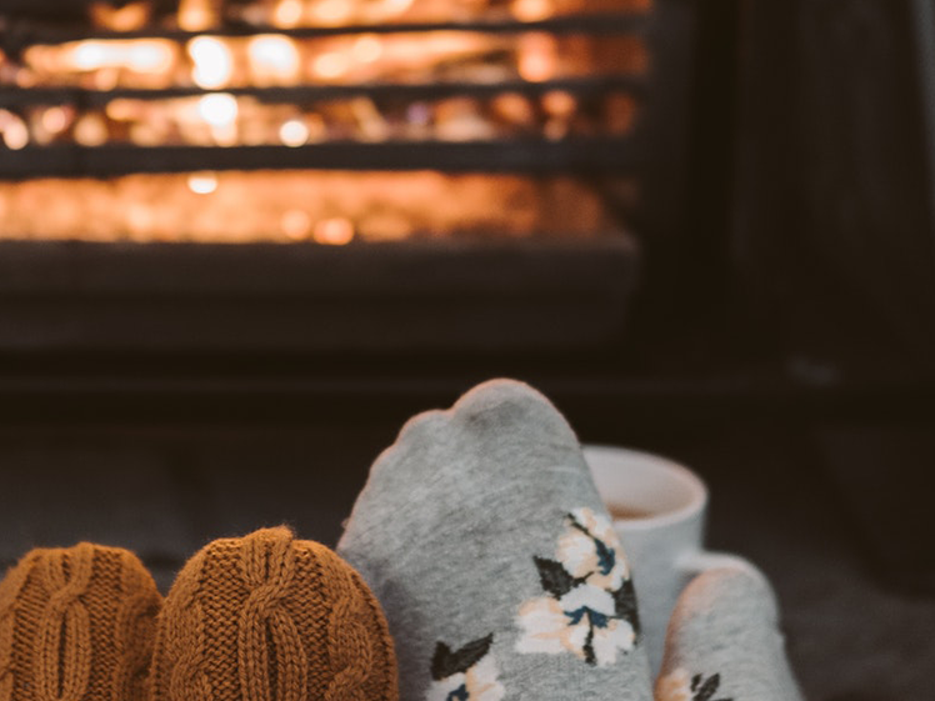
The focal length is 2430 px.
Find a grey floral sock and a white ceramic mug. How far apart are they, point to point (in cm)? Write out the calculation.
Grey floral sock: pixel (506, 646), depth: about 103.0 cm
White ceramic mug: pixel (654, 529), depth: about 109.9 cm
Gap in the image plane: about 9.0 cm
Depth gap = 109.9 - 103.0 = 6.9 cm
Straight-line distance = sqrt(gap in the image plane^2 + depth gap^2) = sqrt(9.0^2 + 6.9^2) = 11.3 cm
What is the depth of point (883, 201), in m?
1.429
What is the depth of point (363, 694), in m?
0.996
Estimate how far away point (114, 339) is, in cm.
125.7
